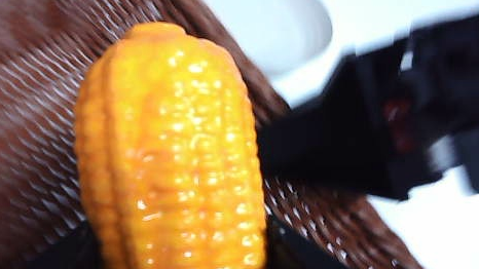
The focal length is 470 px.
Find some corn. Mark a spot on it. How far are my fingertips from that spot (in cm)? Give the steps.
Where the fingertips would meet: pixel (186, 250), depth ≈ 12.3 cm
Corn: pixel (167, 148), depth ≈ 10.8 cm
Forward = object depth − fingertip depth = 10.8 − 12.3 = -1.5 cm
Right of the fingertips ≈ -0.5 cm
Down from the fingertips ≈ -2.7 cm
Straight-line distance = √(forward² + right² + down²) = √((-1.5)² + (-0.5)² + (-2.7)²) = 3.1 cm
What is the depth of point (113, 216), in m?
0.11
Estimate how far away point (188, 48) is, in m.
0.12
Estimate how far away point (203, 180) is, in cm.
11.0
